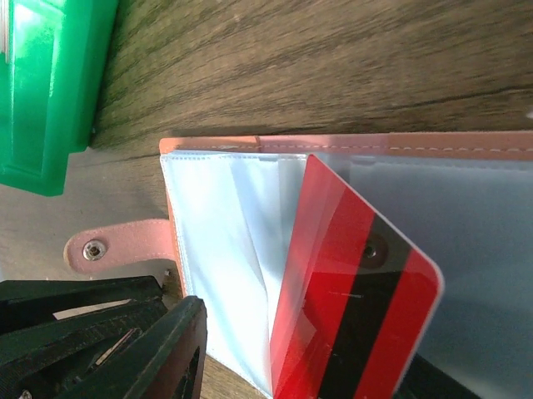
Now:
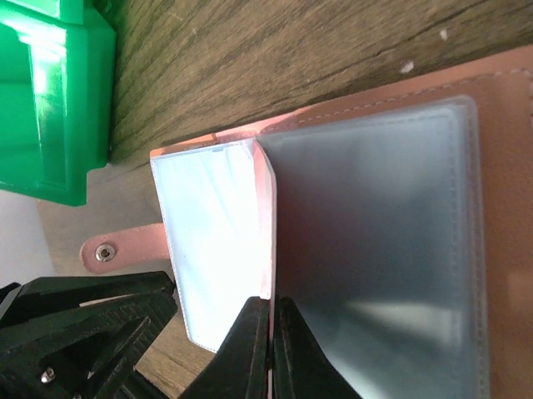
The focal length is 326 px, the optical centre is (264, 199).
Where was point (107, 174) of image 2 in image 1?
[85, 160]
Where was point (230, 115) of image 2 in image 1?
[274, 124]
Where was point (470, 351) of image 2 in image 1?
out of view
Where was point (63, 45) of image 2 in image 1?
[61, 8]
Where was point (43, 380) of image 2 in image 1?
out of view
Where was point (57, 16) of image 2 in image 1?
out of view
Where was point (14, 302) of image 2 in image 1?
out of view
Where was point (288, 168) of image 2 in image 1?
moved
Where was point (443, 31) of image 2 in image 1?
out of view
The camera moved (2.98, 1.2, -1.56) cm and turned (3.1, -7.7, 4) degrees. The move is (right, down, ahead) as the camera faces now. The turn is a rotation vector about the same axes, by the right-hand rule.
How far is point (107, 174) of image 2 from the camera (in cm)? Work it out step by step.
Match in image 1: (85, 160)
Lens distortion: small
Corrected for the turn = (85, 160) rotated by (-3.1, 7.7, -4) degrees = (137, 190)
Shift in x = 137 - 107 = 30 px
Pixels from centre = 137 - 264 = -127 px
Depth = (focal length * move right - pixels from centre * move ahead) / shift = (326 * 2.98 - (-127) * (-1.56)) / 30 = (971.48 - 198.12) / 30 = 773.36 / 30 = 25.8 cm
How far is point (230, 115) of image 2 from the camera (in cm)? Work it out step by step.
Match in image 1: (274, 124)
Lens distortion: small
Corrected for the turn = (274, 124) rotated by (-3.1, 7.7, -4) degrees = (313, 140)
Shift in x = 313 - 230 = 83 px
Pixels from centre = 313 - 264 = 49 px
Depth = (focal length * move right - pixels from centre * move ahead) / shift = (326 * 2.98 - 49 * (-1.56)) / 83 = (971.48 - (-76.44)) / 83 = 1047.92 / 83 = 12.6 cm
